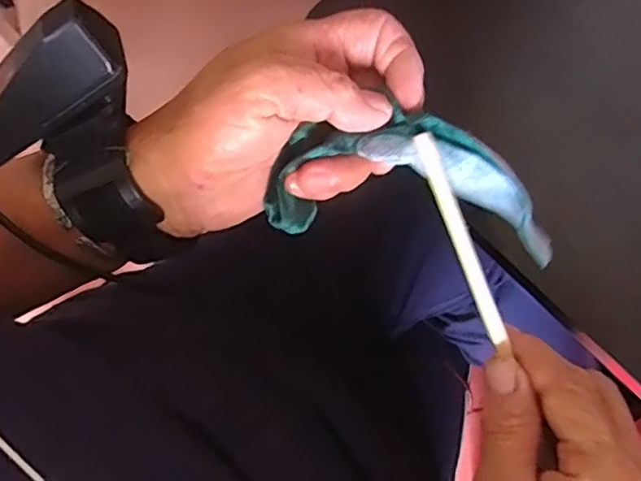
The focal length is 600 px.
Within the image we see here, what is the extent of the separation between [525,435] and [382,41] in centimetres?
17.0

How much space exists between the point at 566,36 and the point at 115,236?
55.7cm

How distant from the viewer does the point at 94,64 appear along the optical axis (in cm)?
22.2

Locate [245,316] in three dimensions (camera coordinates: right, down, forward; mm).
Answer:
(-51, 52, 406)

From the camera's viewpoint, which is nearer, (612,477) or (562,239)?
(612,477)

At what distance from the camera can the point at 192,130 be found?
0.228 meters

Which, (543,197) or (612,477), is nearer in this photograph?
(612,477)

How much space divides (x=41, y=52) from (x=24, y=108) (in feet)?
0.080

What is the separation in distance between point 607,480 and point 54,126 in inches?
9.58

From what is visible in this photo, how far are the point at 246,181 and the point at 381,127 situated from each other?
61mm

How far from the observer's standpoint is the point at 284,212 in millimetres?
280

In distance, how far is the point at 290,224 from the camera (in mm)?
287

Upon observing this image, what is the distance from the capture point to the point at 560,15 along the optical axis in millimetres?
632

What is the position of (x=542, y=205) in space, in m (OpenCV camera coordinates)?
(0.248, -0.040, 0.669)

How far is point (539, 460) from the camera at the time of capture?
234 millimetres

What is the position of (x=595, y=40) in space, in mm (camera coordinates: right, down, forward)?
(286, -209, 625)

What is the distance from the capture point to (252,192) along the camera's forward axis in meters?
0.265

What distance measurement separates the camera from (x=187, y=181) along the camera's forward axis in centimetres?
24.0

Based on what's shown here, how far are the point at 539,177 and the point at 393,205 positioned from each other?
333 millimetres

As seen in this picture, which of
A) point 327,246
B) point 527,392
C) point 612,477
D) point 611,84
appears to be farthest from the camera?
point 611,84

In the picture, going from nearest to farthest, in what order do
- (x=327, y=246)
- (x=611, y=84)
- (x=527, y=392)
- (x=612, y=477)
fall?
(x=612, y=477) < (x=527, y=392) < (x=327, y=246) < (x=611, y=84)

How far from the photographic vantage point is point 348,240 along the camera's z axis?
0.407 metres
